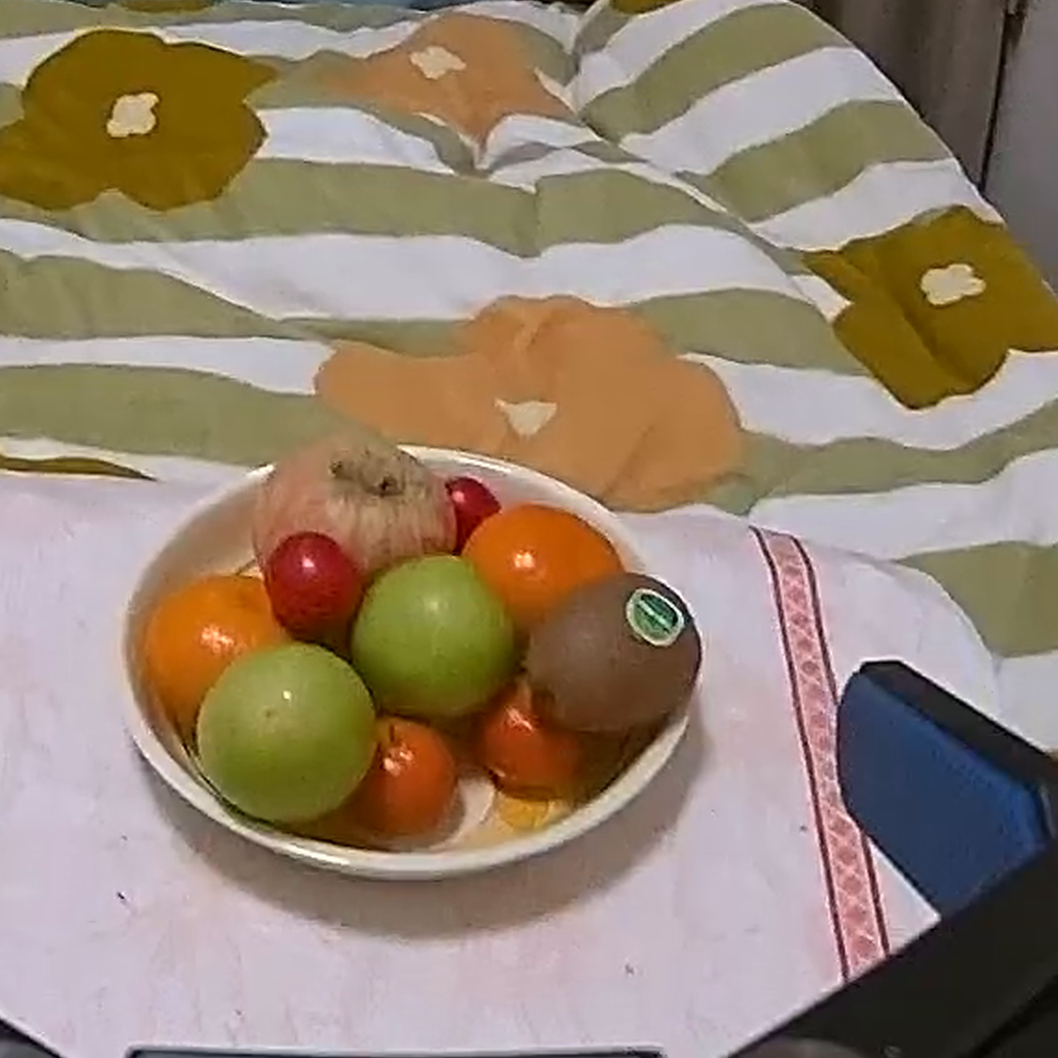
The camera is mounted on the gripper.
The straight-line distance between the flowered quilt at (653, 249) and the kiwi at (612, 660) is 65 centimetres.
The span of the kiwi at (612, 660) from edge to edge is 6 centimetres.
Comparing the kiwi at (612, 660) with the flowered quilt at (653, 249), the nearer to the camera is the kiwi.
